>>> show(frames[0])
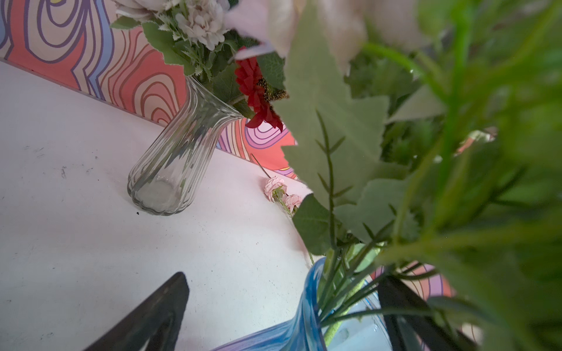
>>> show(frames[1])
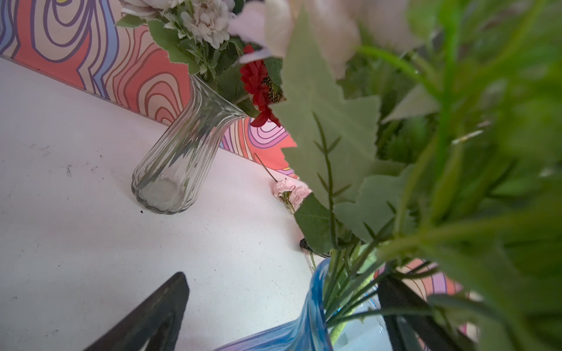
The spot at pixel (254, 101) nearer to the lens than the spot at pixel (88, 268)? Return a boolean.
True

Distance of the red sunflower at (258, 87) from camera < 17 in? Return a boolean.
True

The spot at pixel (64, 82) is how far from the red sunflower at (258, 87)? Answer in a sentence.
I'd say 18.5 in.

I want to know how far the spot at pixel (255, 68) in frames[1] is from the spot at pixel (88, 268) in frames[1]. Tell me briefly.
Approximately 10.7 in.

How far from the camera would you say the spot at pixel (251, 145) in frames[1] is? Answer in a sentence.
I'd say 27.0 in.

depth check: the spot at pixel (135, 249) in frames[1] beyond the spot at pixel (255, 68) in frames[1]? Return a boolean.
True

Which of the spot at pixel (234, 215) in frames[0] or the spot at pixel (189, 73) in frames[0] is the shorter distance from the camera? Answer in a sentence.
That's the spot at pixel (189, 73) in frames[0].

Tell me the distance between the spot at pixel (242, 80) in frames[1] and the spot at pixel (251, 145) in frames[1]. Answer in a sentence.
I'd say 20.5 in.

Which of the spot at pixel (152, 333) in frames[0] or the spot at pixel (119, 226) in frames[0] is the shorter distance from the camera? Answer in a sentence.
It looks like the spot at pixel (152, 333) in frames[0] is nearer.

